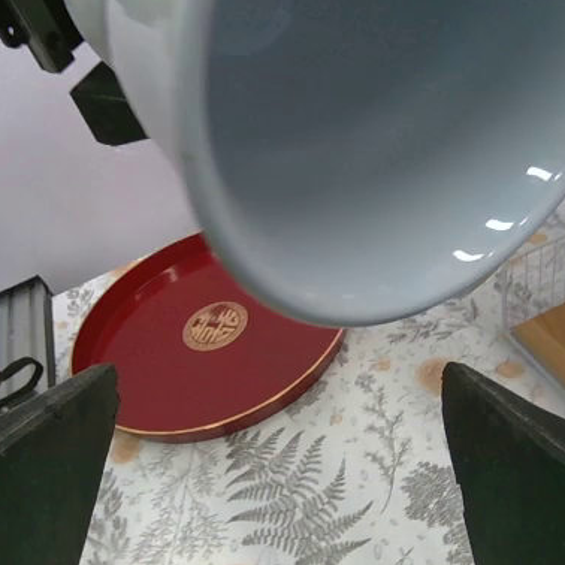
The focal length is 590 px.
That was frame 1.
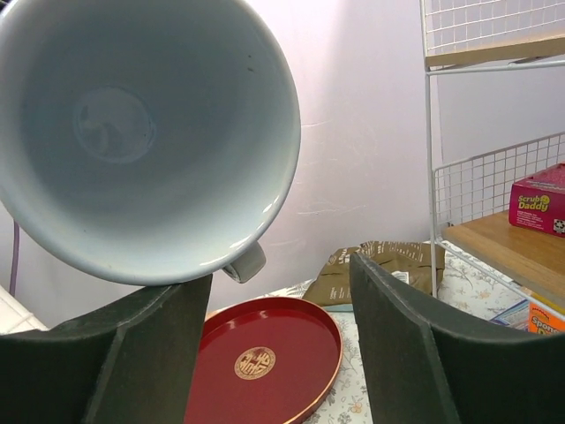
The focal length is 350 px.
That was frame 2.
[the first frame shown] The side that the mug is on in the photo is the right.
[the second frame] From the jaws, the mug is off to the left as seen in the photo.
